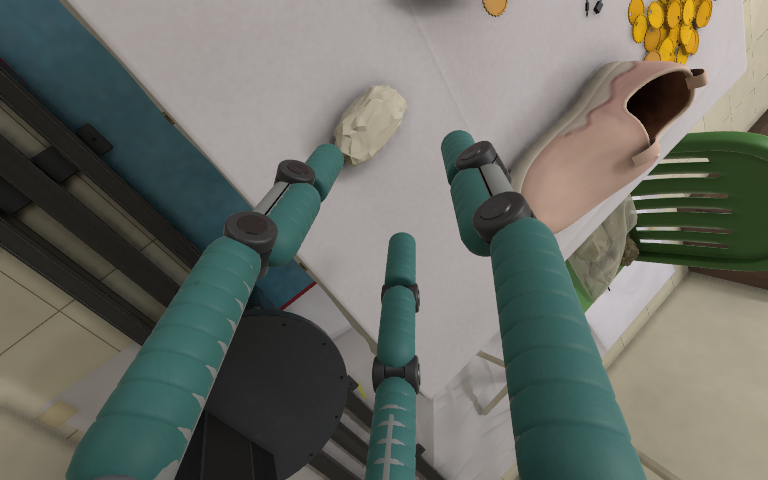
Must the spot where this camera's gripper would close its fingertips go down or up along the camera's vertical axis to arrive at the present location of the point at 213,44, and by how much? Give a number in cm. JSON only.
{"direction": "up", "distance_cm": 10.5}

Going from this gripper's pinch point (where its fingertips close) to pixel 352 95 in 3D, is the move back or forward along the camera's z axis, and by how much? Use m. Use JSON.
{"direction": "forward", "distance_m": 0.093}

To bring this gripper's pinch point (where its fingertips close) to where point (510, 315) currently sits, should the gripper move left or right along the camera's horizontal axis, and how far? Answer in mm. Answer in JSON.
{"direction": "right", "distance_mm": 19}

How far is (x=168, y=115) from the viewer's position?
0.215 m

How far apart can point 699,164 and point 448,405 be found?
109.6 centimetres

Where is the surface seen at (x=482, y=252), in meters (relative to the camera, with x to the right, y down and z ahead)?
(0.028, 0.004, 0.095)

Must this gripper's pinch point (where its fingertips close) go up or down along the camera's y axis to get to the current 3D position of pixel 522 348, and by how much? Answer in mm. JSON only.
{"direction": "down", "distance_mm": 40}

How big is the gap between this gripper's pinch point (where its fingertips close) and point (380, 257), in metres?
0.140

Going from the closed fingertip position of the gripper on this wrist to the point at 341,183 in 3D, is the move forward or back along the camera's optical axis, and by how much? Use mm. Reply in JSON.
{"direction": "forward", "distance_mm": 104}

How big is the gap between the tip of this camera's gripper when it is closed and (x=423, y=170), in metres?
0.143

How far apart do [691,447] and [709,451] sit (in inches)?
2.11

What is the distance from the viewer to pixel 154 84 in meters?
0.206

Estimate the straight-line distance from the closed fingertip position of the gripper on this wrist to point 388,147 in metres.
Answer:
0.128

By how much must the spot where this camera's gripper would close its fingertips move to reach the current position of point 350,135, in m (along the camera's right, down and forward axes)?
(-0.029, -0.054, 0.073)

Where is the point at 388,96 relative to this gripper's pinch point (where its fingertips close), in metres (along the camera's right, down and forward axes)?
(-0.002, -0.084, 0.079)

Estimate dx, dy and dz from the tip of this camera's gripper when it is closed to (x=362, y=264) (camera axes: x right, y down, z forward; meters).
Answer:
(-0.024, 0.043, 0.128)

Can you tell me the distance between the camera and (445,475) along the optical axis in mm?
1396

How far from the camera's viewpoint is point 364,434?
1.157 m

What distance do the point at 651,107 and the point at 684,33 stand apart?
0.141 meters

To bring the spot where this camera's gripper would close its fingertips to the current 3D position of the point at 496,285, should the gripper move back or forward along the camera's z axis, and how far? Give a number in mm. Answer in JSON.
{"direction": "back", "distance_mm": 91}
